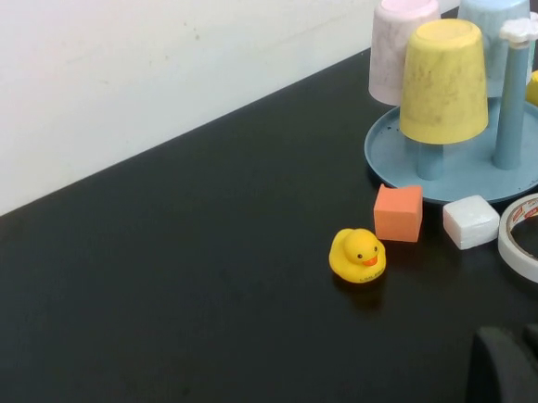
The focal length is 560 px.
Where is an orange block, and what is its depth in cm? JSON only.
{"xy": [399, 207], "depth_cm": 46.8}
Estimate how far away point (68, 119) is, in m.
0.592
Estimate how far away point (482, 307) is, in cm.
42.6
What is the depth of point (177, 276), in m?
0.494
